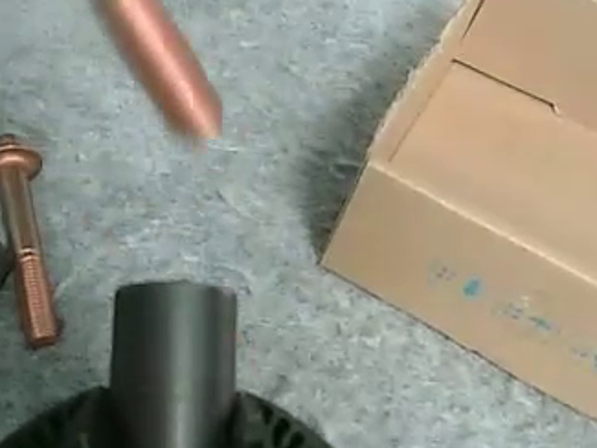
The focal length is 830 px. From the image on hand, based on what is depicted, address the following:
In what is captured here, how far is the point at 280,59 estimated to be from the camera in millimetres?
354

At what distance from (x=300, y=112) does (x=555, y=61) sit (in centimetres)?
11.2

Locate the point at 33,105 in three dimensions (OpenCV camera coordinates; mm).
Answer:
(-96, -43, 296)

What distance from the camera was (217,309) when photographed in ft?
0.381

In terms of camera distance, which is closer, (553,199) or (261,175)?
(261,175)

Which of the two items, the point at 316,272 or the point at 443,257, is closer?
the point at 443,257

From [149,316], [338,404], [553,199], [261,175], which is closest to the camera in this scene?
[149,316]

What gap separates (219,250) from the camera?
275 millimetres

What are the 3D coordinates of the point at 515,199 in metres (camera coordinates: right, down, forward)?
(0.084, -0.009, 0.333)

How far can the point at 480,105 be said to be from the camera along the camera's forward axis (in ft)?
1.206

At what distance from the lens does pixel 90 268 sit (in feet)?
0.838

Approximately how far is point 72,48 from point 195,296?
235 mm

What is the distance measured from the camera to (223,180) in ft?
0.976

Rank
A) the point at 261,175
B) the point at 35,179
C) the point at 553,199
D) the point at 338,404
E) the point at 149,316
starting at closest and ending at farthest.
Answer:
1. the point at 149,316
2. the point at 338,404
3. the point at 35,179
4. the point at 261,175
5. the point at 553,199

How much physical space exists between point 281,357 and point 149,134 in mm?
101

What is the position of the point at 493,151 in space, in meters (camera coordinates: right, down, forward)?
(0.079, -0.029, 0.349)

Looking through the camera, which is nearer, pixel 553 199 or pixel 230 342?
pixel 230 342

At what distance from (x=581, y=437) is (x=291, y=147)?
142mm

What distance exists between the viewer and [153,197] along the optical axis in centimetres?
28.2

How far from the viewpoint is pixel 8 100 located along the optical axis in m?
0.294

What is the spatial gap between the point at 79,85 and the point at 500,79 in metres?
0.184

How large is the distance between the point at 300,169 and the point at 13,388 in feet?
0.450

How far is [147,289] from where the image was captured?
0.372 ft
